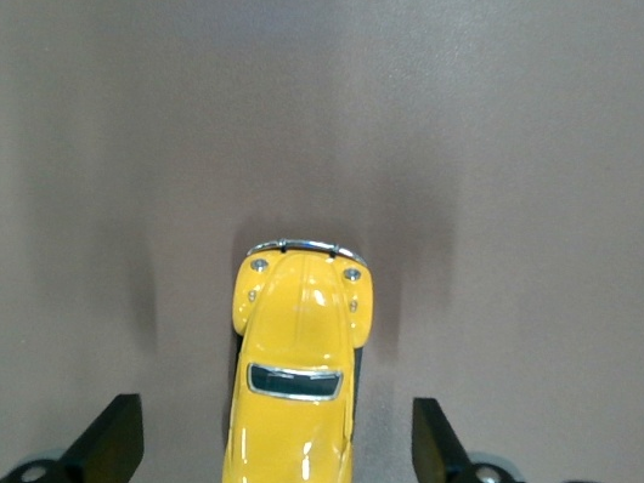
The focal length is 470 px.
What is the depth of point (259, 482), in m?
0.15
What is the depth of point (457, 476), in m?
0.11
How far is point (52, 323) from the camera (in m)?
0.18
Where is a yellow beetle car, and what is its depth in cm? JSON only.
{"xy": [295, 395], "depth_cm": 14.5}
